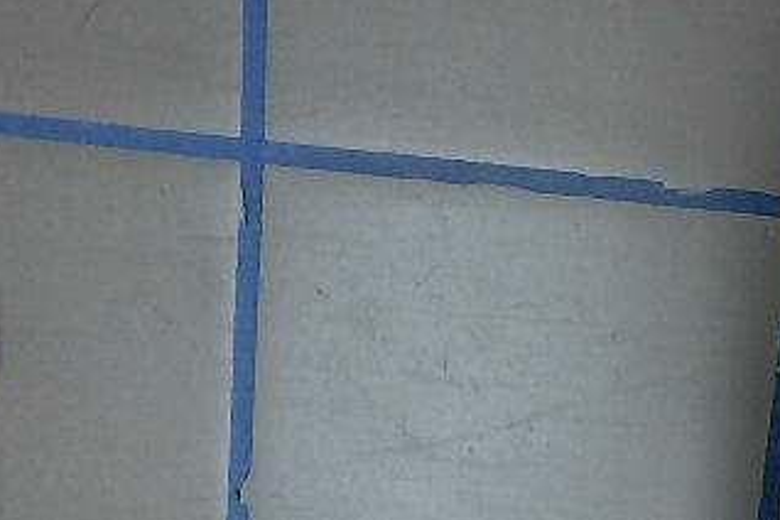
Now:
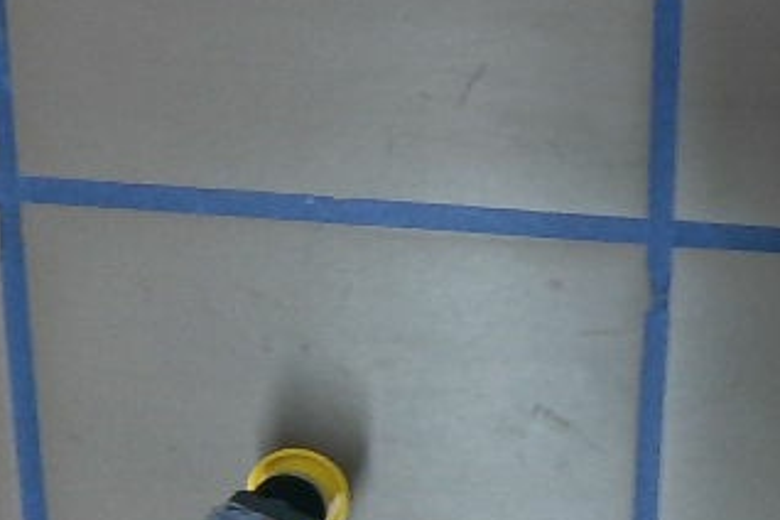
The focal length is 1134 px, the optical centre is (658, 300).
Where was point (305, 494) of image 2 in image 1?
out of view
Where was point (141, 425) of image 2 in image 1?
out of view
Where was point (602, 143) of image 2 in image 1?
[199, 71]
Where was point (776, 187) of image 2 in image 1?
[349, 115]
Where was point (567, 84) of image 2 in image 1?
[169, 19]
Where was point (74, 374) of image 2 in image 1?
out of view
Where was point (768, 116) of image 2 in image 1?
[341, 53]
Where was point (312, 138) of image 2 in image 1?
out of view
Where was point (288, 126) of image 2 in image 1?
out of view
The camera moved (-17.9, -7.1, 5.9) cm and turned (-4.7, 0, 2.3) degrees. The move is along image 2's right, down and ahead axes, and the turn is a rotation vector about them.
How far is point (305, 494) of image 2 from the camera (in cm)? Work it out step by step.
In image 1: out of view, so can't triangulate
Estimated depth ~ 42.1 cm
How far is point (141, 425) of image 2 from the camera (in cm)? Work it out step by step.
In image 1: out of view, so can't triangulate
Estimated depth ~ 43.6 cm
